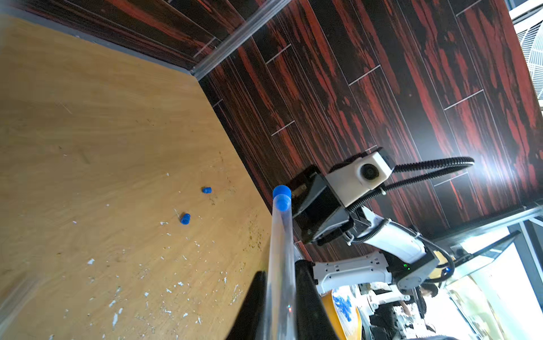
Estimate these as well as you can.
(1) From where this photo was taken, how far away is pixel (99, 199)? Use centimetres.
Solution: 30.5
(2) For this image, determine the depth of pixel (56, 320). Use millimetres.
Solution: 220
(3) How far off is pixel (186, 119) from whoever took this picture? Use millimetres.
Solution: 587
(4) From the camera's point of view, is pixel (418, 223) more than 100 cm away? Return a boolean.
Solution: False
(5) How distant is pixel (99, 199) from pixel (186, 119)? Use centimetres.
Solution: 34.2
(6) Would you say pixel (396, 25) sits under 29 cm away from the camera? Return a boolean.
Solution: False
